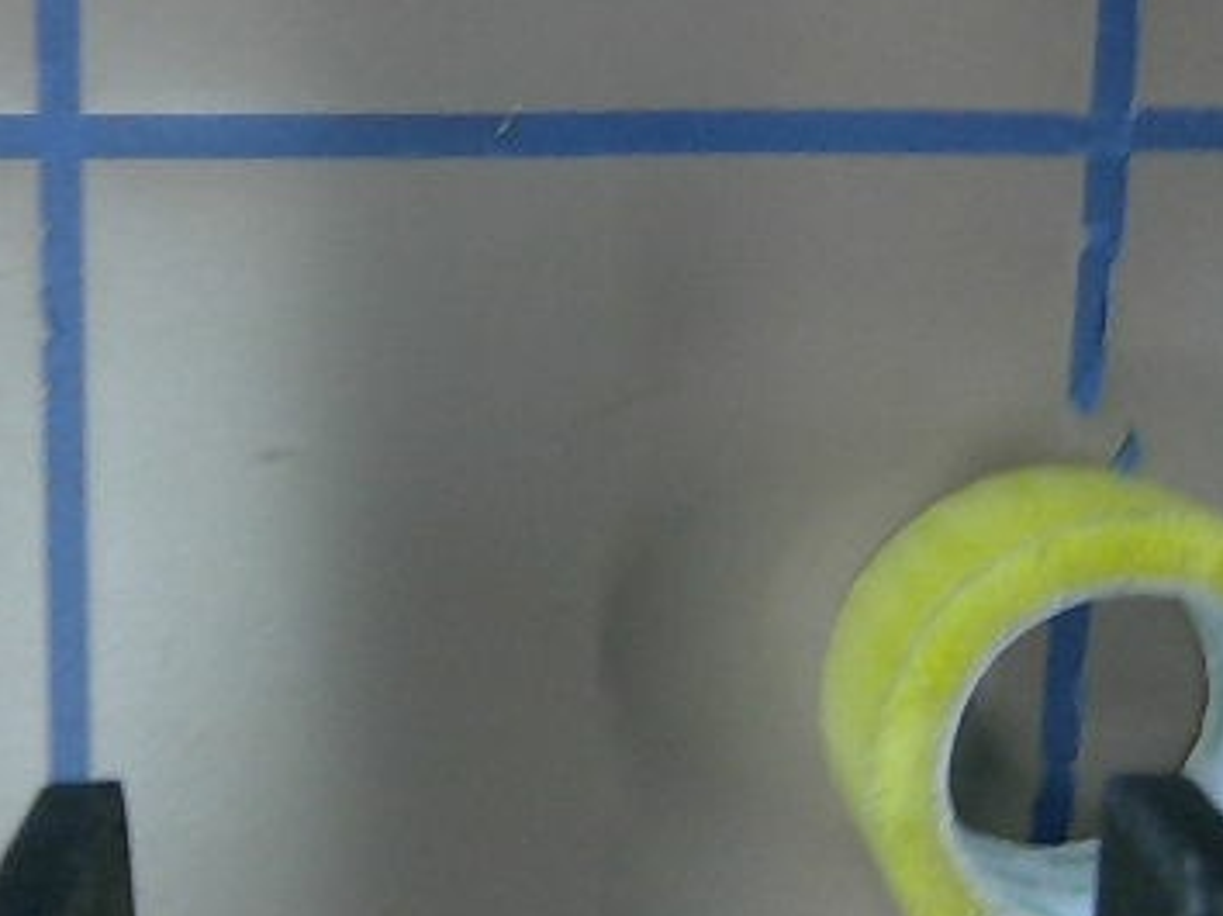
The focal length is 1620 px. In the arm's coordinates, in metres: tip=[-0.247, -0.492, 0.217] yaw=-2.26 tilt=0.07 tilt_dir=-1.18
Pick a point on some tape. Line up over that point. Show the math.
Tape: at (1031, 547)
Spot straight below the gripper: (535, 452)
Error right in the picture ≈ 0.101 m
Error up in the picture ≈ -0.014 m
Picture right, in the arm's axes = (cos(yaw), sin(yaw)) = (cos(-2.26), sin(-2.26)) = (-0.636, -0.772)
Picture up, in the arm's axes = (-sin(yaw), cos(yaw)) = (0.772, -0.636)
Move = error right × picture right + error up × picture up = 0.101 × (-0.636, -0.772) + (-0.014) × (0.772, -0.636) = (-0.075, -0.069) m
New position = tip + move = (-0.247, -0.492) + (-0.075, -0.069) = (-0.322, -0.561) m
Distance to move = √((-0.075)² + (-0.069)²) = 0.102 m
Lined up to begin with (within 0.02 m)? 0.102 ≥ 0.02, so no
